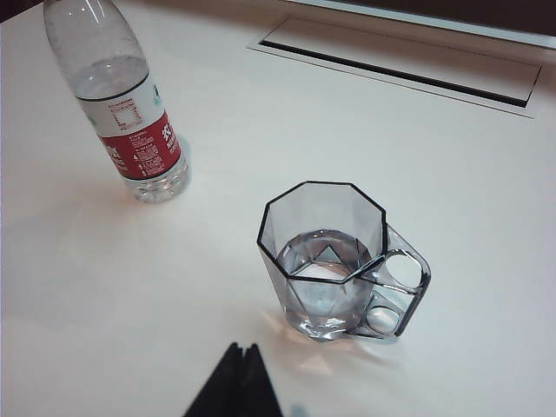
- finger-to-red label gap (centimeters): 30
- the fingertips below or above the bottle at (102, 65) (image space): below
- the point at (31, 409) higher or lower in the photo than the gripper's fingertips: lower
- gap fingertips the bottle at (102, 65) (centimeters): 28
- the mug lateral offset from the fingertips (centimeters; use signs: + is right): 4
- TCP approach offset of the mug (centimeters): 18
